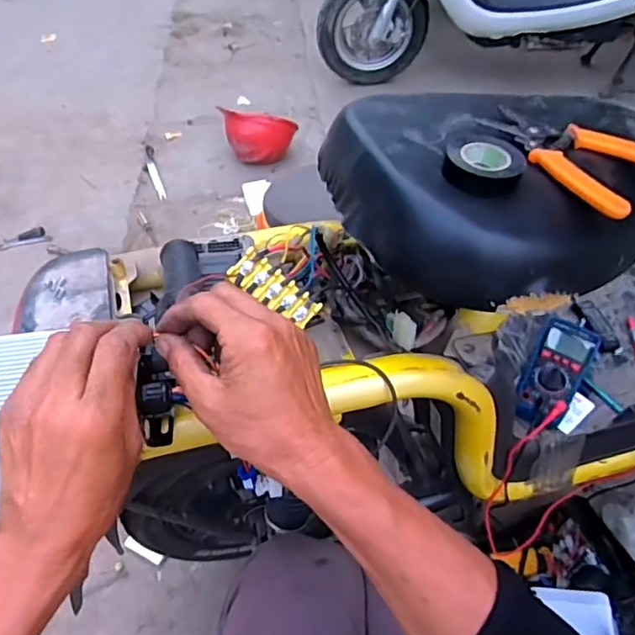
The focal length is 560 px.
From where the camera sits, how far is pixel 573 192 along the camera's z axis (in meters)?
0.44

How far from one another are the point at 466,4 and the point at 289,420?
169.8 cm

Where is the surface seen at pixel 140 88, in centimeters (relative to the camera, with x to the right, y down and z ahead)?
(-66.3, -84.6, 205.0)

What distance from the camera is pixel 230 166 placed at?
5.614 feet

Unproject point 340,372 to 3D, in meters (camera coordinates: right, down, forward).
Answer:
(0.019, 0.051, 0.512)

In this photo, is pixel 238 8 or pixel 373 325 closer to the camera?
pixel 373 325

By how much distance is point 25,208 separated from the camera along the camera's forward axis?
5.164ft

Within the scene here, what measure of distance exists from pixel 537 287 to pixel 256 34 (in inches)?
86.98

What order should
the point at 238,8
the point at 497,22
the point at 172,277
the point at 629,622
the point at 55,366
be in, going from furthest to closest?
1. the point at 238,8
2. the point at 497,22
3. the point at 629,622
4. the point at 172,277
5. the point at 55,366

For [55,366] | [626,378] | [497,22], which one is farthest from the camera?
[497,22]

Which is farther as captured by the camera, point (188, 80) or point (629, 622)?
point (188, 80)

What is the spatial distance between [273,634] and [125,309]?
33.1 cm

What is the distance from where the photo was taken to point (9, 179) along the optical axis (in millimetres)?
1654

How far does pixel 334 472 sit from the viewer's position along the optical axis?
0.33 meters

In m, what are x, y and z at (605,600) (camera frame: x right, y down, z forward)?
(0.394, 0.392, 0.782)

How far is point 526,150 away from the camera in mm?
470

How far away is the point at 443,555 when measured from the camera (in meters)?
0.32

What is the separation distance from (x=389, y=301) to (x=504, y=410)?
0.644 feet

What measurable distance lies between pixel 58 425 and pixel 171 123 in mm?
1788

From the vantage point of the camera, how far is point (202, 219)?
1.58 m

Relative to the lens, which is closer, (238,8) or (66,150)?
(66,150)

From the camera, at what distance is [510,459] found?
68.8 centimetres

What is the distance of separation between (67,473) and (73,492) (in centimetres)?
1.4
